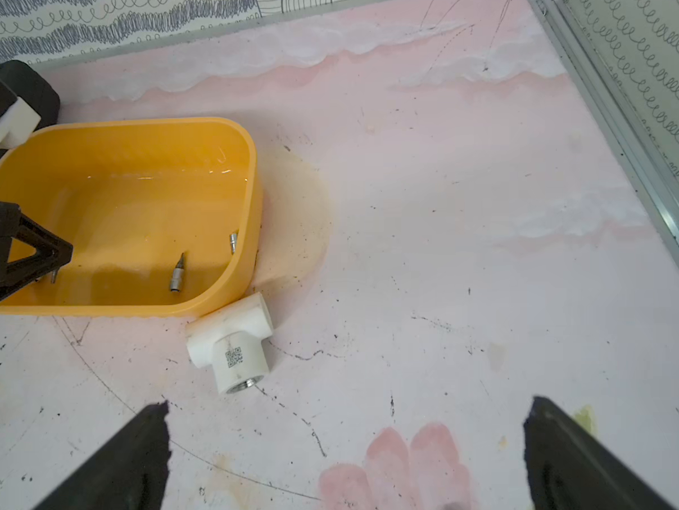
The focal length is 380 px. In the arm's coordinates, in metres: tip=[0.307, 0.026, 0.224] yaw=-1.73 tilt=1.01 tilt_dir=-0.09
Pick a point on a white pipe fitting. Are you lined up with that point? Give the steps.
White pipe fitting: at (225, 335)
Going straight down, the gripper lands at: (371, 438)
Error right in the image ≈ -0.106 m
Error up in the image ≈ 0.060 m
Image right, in the arm's axes = (cos(yaw), sin(yaw)) = (cos(-1.73), sin(-1.73)) = (-0.159, -0.987)
Image up, in the arm's axes = (-sin(yaw), cos(yaw)) = (0.987, -0.159)
Move = error right × image right + error up × image up = -0.106 × (-0.159, -0.987) + 0.060 × (0.987, -0.159) = (0.076, 0.095) m
Goal = tip + move = (0.307, 0.026) + (0.076, 0.095) = (0.383, 0.121) m
Length of the move = √(0.076² + 0.095²) = 0.122 m
Lined up (within 0.02 m)? 0.122 ≥ 0.02, so no
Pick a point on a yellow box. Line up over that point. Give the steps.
Yellow box: at (146, 192)
Going straight down, the gripper lands at: (371, 438)
Error right in the image ≈ -0.223 m
Error up in the image ≈ 0.200 m
Image right, in the arm's axes = (cos(yaw), sin(yaw)) = (cos(-1.73), sin(-1.73)) = (-0.159, -0.987)
Image up, in the arm's axes = (-sin(yaw), cos(yaw)) = (0.987, -0.159)
Move = error right × image right + error up × image up = -0.223 × (-0.159, -0.987) + 0.200 × (0.987, -0.159) = (0.233, 0.188) m
Goal = tip + move = (0.307, 0.026) + (0.233, 0.188) = (0.540, 0.214) m
Length of the move = √(0.233² + 0.188²) = 0.299 m
Already lined up (within 0.02 m)? 0.299 ≥ 0.02, so no
